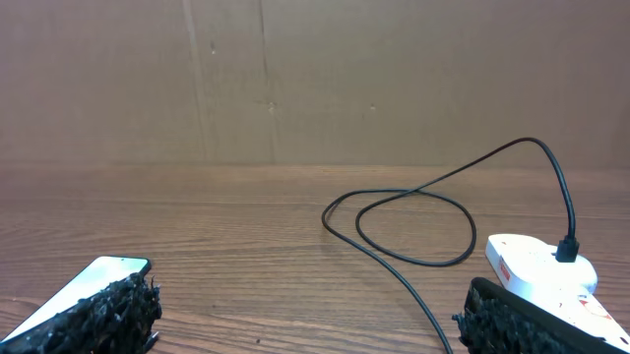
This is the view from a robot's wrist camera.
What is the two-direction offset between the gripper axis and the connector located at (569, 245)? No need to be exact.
Aligning the claw with the connector located at (569, 245) in the end effector's frame takes 0.24 metres right and 0.11 metres down.
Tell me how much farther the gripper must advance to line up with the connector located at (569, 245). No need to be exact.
The connector located at (569, 245): 0.17 metres.
